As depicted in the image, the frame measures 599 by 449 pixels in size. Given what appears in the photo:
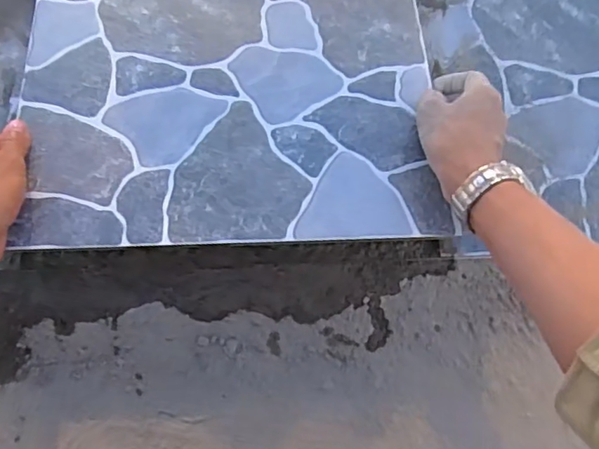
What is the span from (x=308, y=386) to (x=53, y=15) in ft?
1.515

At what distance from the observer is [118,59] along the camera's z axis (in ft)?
1.760

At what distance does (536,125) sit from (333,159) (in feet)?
0.758

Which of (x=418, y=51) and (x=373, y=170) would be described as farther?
(x=418, y=51)

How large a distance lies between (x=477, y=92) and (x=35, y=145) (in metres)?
0.399

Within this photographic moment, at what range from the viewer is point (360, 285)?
0.546 metres

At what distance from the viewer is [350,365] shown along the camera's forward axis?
1.793ft

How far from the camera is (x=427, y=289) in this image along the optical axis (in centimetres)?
55.1

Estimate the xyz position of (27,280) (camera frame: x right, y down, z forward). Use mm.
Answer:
(-264, 54, 519)

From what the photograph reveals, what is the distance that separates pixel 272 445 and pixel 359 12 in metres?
0.439

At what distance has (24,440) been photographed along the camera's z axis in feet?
1.677

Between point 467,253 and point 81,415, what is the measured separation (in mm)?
401

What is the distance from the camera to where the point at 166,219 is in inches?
18.75

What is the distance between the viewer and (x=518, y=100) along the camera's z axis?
0.591m

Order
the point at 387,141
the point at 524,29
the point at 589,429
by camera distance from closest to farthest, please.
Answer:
the point at 589,429 < the point at 387,141 < the point at 524,29

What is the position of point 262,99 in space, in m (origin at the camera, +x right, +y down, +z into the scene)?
(-0.036, -0.121, 0.527)

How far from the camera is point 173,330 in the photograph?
526 mm

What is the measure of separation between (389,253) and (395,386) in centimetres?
12.7

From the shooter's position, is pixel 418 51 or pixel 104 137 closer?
pixel 104 137

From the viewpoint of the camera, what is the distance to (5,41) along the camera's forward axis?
57.3 cm

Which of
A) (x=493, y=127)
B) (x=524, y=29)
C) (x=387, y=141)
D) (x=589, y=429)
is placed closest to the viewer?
(x=589, y=429)

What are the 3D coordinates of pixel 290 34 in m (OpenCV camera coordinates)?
(-0.010, -0.196, 0.560)
